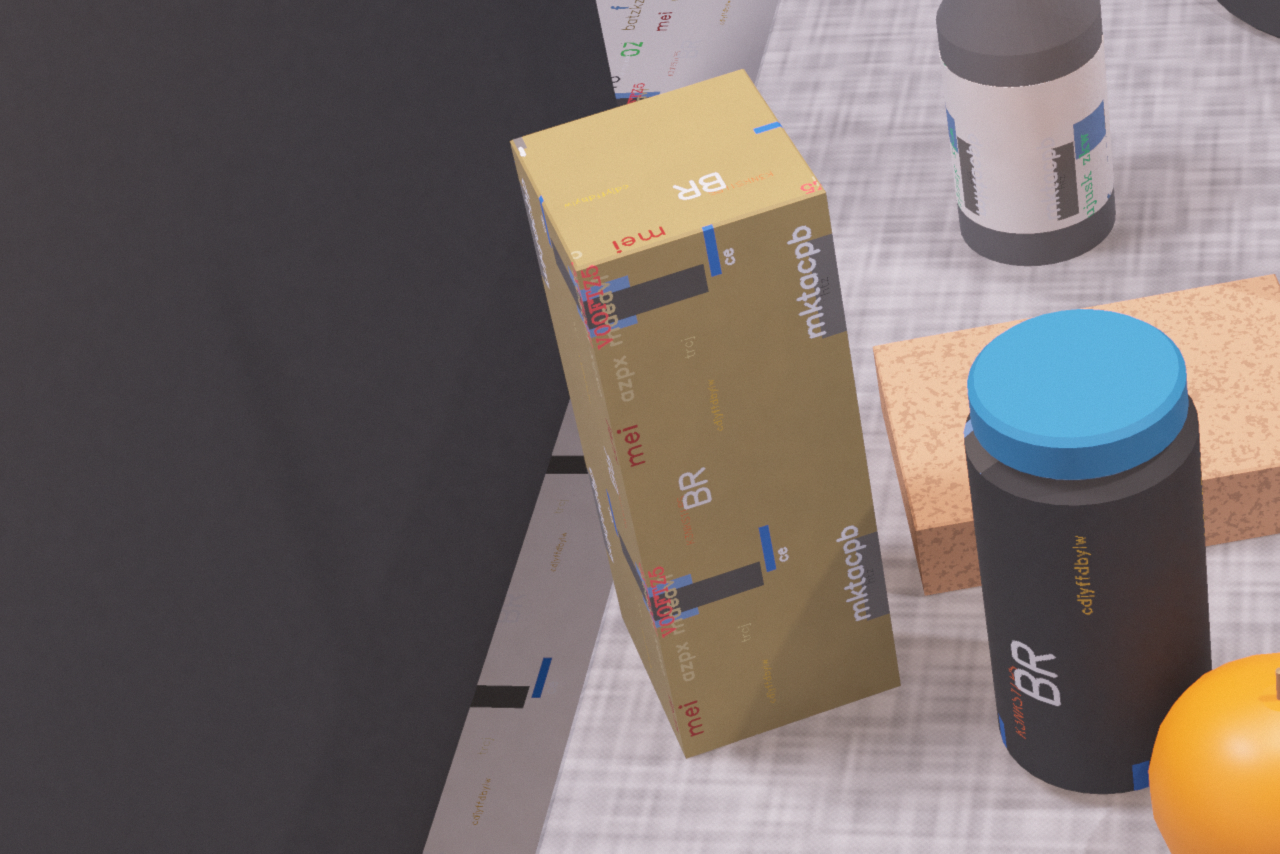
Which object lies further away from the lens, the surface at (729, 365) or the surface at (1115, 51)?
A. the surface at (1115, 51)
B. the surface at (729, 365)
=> A
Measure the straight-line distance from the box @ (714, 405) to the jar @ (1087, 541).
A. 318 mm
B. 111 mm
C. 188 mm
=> B
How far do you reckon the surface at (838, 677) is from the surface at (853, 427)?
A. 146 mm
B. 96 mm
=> B
